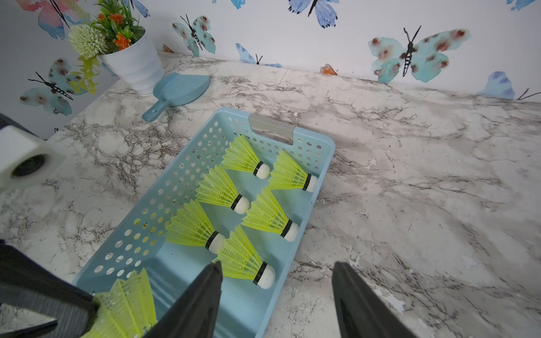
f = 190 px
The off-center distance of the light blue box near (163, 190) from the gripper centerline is 15.6 cm to the left.
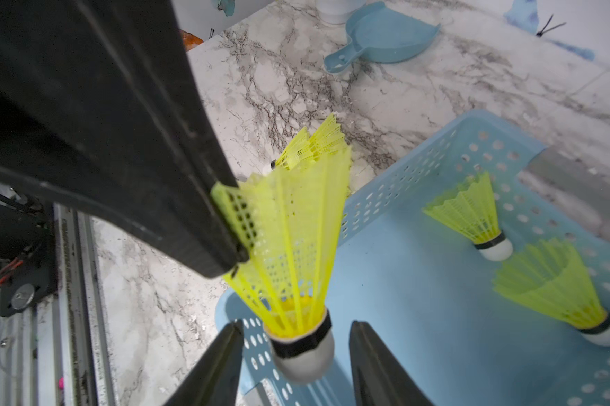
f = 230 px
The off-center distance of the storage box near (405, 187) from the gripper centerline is 12.5 cm to the right.
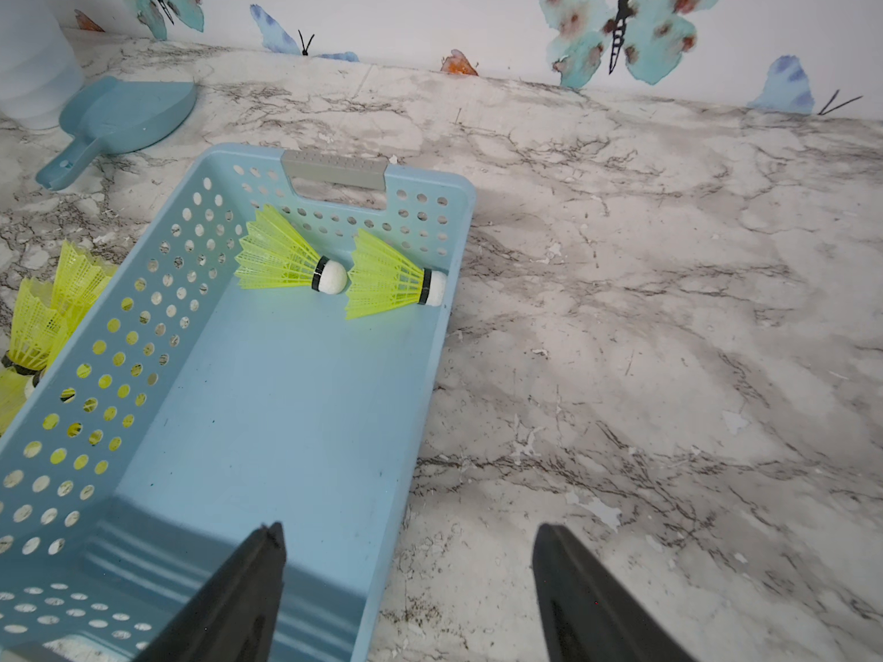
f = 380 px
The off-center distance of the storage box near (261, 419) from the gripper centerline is 10.0 cm to the left.
